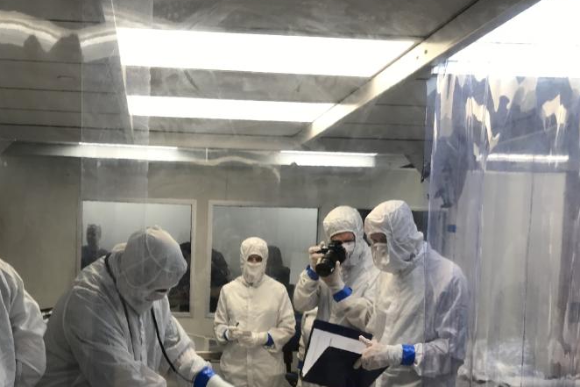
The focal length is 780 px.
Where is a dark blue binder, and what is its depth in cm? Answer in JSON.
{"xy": [335, 360], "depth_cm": 317.5}
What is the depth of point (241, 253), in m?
3.041
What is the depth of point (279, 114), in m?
3.097
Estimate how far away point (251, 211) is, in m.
3.048
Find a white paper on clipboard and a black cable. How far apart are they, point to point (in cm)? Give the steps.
White paper on clipboard: pixel (326, 343), depth ≈ 315.2 cm
Black cable: pixel (152, 319), depth ≈ 304.0 cm
Gap in the image plane ≈ 70.3 cm
Depth gap = 315.2 - 304.0 = 11.2 cm
Distance = √(gap in the image plane² + depth gap²) = √(70.3² + 11.2²) = 71.2 cm
